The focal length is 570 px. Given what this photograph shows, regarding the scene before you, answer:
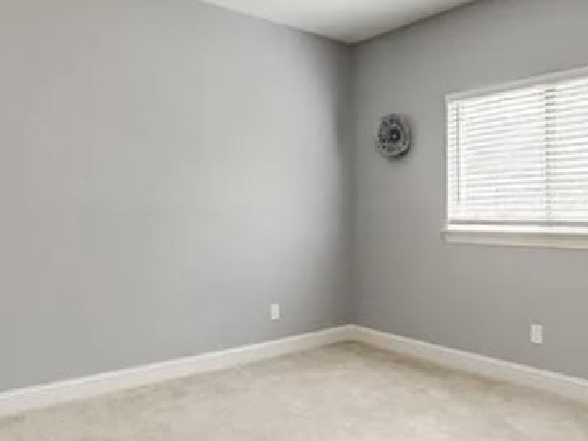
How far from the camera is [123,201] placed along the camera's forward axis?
3604mm

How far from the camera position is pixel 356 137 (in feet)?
15.6

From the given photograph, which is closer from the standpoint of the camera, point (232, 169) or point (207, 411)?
point (207, 411)

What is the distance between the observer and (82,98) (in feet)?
11.3

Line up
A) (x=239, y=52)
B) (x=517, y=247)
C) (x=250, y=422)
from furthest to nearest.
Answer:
1. (x=239, y=52)
2. (x=517, y=247)
3. (x=250, y=422)

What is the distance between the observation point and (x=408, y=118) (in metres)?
4.25

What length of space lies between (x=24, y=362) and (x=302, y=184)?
226 centimetres

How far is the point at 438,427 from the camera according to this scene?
9.11ft

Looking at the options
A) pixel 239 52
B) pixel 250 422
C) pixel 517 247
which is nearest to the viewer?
pixel 250 422

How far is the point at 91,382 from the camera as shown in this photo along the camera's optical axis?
3.44 metres

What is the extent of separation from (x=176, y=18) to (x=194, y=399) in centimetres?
243

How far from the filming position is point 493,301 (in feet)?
11.9

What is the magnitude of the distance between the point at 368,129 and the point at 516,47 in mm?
1411

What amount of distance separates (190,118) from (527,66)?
86.2 inches

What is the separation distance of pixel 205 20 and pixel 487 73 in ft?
6.31

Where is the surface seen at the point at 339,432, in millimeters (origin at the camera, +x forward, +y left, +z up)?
(2760, -227, -1057)

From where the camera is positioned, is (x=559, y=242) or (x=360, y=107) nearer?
(x=559, y=242)

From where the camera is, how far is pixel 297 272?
444 cm

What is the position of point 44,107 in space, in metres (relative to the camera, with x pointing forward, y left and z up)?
(3.33, 1.39, 0.63)

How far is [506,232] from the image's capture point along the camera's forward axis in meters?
3.52

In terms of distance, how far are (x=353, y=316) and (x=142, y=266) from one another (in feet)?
6.24

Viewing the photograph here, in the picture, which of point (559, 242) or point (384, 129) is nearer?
point (559, 242)

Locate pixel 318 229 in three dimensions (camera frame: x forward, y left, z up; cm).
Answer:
(458, -20, -8)
